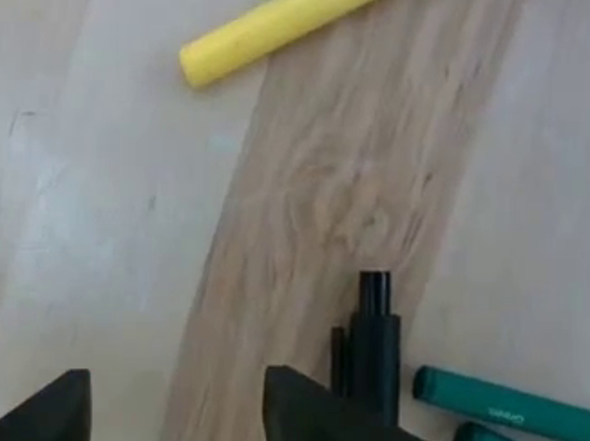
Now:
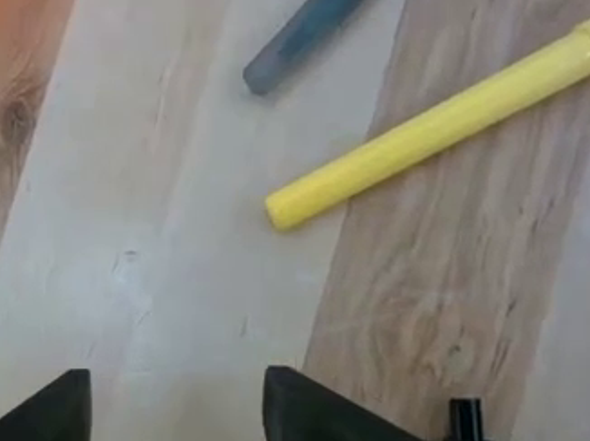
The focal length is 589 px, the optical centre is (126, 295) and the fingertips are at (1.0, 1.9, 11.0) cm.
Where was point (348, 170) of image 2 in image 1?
[270, 22]
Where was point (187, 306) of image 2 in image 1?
[92, 175]
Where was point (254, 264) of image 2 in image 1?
[165, 128]
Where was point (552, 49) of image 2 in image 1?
out of view
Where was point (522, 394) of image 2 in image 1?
[431, 267]
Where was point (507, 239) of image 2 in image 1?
[430, 104]
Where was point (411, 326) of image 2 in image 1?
[327, 197]
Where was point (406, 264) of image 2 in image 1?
[326, 129]
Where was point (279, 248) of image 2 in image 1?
[193, 110]
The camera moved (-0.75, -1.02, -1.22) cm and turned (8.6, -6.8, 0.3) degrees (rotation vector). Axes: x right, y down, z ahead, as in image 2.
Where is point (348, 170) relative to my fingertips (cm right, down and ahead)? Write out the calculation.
In image 1: (270, 22)
Lens distortion: small
With the camera's turn undone = (270, 22) rotated by (-8.6, 6.8, -0.3) degrees = (335, 115)
Disparity in y = 115 - 170 = -55 px
Pixels from centre = 115 - 295 = -180 px
Depth = (focal length × move down - pixels from centre × move ahead) / disparity = (589 × (-1.02) - (-180) × (-1.22)) / (-55) = (-600.78 - 219.6) / (-55) = -820.38 / (-55) = 14.9 cm
Right of the camera = (x - centre x) × depth / focal length = (348 - 126) × 14.9 / 589 = 5.6 cm
Down from the camera = (y - centre y) × depth / focal length = (170 - 295) × 14.9 / 589 = -3.2 cm
Offset = (right, down, depth) - fingertips = (5.6, -3.2, 14.9) - (1.0, 1.9, 11.0) = (4.6, -5.1, 3.9) cm
Would closing now pinch that exact spot? no
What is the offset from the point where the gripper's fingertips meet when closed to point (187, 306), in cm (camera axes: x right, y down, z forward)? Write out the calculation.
In image 1: (92, 175)
Lens distortion: small
With the camera's turn undone = (92, 175) rotated by (-8.6, 6.8, -0.3) degrees = (162, 265)
Disparity in y = 265 - 306 = -41 px
Pixels from centre = 265 - 295 = -30 px
Depth = (focal length × move down - pixels from centre × move ahead) / disparity = (589 × (-1.02) - (-30) × (-1.22)) / (-41) = (-600.78 - 36.6) / (-41) = -637.38 / (-41) = 15.5 cm
Right of the camera = (x - centre x) × depth / focal length = (187 - 126) × 15.5 / 589 = 1.6 cm
Down from the camera = (y - centre y) × depth / focal length = (306 - 295) × 15.5 / 589 = 0.3 cm
Offset = (right, down, depth) - fingertips = (1.6, 0.3, 15.5) - (1.0, 1.9, 11.0) = (0.6, -1.6, 4.5) cm
Would closing now pinch that exact spot? no
